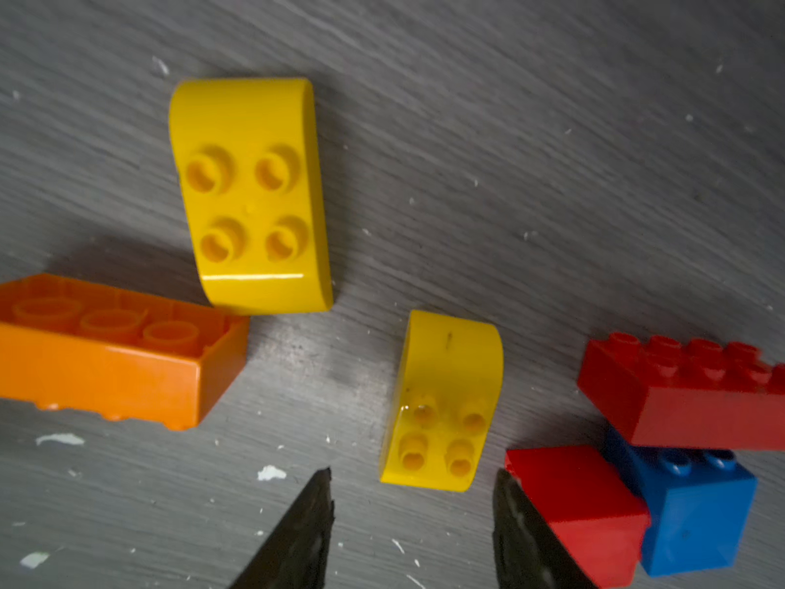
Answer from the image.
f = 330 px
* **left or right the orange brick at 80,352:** Left.
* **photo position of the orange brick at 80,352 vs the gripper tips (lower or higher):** Higher.
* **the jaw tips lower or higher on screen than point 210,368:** Lower.
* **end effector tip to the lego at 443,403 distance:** 0.9 in.
